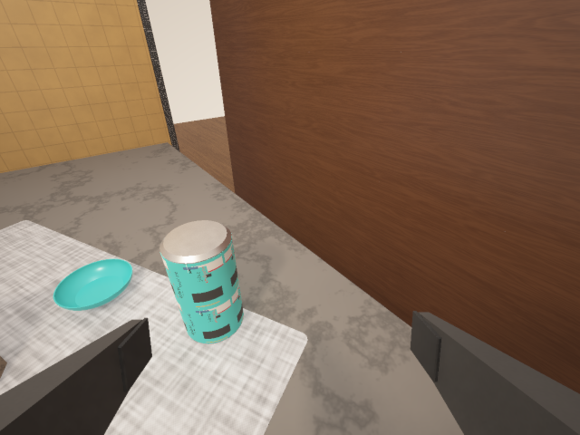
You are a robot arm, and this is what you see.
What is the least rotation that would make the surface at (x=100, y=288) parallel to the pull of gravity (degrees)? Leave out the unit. 90
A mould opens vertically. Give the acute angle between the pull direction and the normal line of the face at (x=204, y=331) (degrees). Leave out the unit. 90
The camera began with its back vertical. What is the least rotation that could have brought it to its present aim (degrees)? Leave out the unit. 32
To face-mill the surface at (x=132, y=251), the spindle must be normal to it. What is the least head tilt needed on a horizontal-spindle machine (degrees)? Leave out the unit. 90
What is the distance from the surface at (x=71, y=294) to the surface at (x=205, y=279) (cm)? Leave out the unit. 23.2
